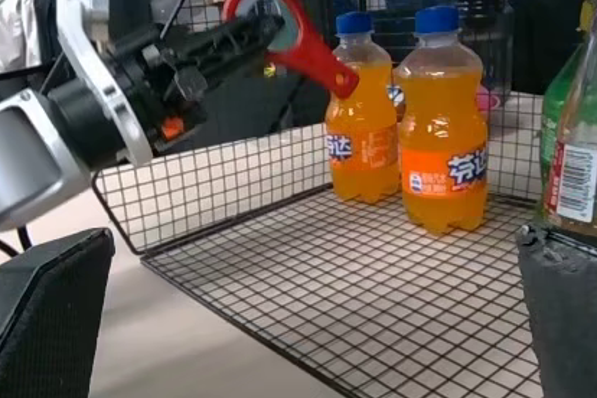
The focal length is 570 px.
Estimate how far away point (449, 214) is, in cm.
41.4
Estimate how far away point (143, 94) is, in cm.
28.3
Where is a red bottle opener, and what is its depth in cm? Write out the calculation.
Position in the image: (297, 48)
Endpoints: (273, 62), (309, 23)
Apparent span = √((309 - 273)² + (62 - 23)²) = 53 px
Actual span ≈ 3.5 cm
Depth = focal length × actual span / apparent span = 570 × 3.5 / 53 = 37.6 cm
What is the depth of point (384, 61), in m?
0.475
